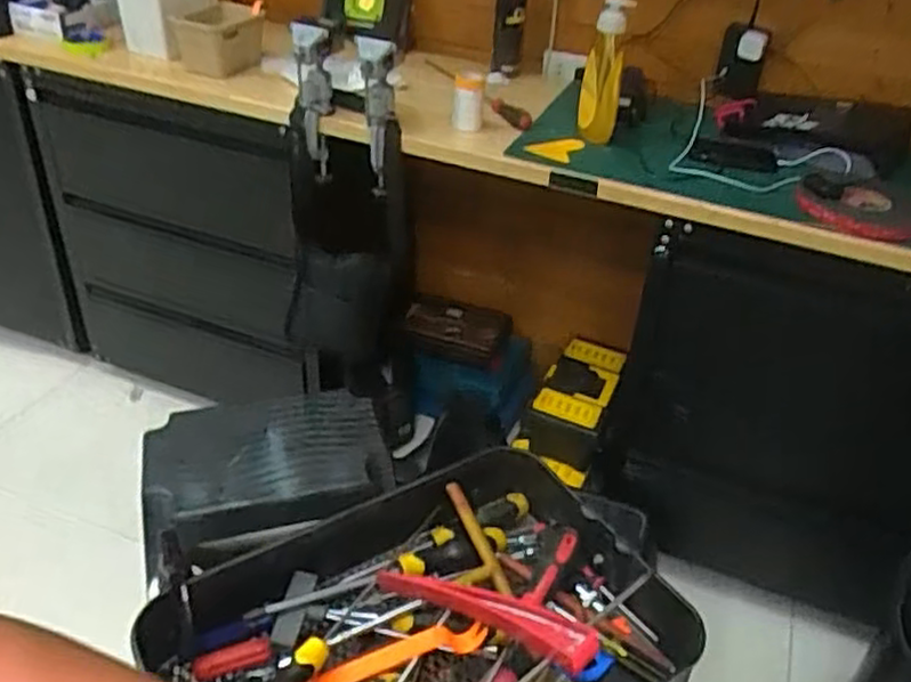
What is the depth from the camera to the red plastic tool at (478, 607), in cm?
71.2
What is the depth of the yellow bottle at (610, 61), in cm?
133.4
